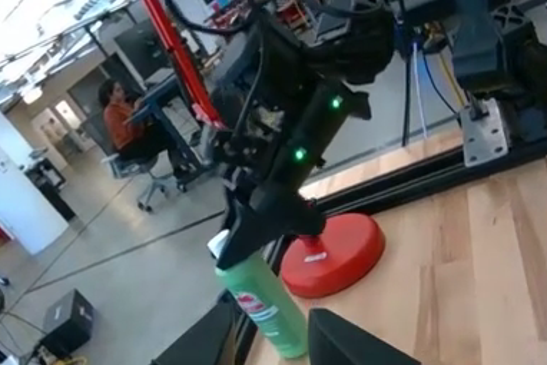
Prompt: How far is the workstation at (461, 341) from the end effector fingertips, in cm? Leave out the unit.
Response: 37.4

